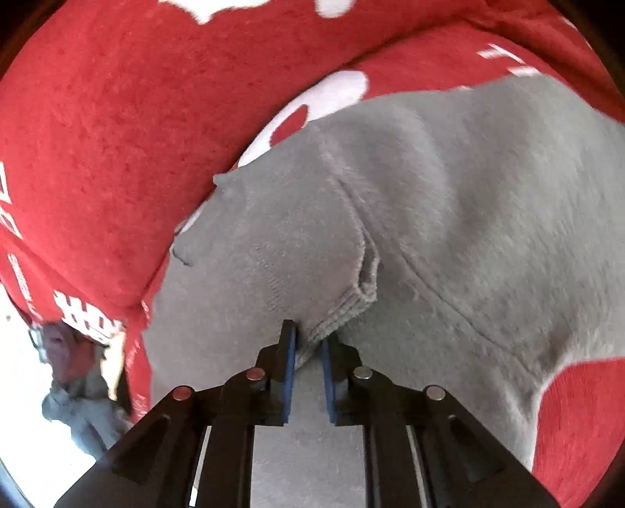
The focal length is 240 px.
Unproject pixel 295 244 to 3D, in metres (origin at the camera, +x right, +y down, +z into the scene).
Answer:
(-0.008, -0.013, 0.144)

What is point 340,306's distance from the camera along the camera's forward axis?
106 millimetres

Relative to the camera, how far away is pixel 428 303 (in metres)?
0.094

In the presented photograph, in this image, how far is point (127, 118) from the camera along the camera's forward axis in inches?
4.65

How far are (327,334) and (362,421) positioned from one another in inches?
1.99

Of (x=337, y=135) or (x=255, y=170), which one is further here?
(x=255, y=170)

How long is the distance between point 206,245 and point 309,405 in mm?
175

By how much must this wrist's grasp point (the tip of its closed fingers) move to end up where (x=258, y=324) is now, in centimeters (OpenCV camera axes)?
(-3.4, 0.1, 1.9)

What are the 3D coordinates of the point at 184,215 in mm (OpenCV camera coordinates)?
(-152, -61, 262)

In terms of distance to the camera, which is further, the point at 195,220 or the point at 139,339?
the point at 139,339

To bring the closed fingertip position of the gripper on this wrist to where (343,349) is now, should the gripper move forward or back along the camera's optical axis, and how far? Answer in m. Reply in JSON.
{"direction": "back", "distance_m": 0.033}

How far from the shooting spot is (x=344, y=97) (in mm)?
150

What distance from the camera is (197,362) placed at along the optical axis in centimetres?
19.0

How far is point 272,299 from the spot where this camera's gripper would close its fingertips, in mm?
32

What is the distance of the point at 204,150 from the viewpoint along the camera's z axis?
18.1 cm

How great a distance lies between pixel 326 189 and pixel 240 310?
100 mm

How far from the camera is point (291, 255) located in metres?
0.144

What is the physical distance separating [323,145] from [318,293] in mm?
94

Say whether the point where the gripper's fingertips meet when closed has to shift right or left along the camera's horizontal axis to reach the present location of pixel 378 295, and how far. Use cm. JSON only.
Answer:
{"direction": "right", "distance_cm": 3.2}

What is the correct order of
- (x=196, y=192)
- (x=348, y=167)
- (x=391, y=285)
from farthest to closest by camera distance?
(x=196, y=192) > (x=348, y=167) > (x=391, y=285)

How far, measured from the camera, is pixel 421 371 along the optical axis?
0.091m

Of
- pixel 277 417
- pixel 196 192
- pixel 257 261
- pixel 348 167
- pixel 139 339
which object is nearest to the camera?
pixel 277 417

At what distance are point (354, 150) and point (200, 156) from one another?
14.1 cm

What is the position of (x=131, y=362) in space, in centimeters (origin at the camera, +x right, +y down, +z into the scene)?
(-52.4, 28.7, 52.3)

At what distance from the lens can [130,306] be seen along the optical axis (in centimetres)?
43.5

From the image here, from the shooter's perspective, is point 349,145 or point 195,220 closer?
point 349,145
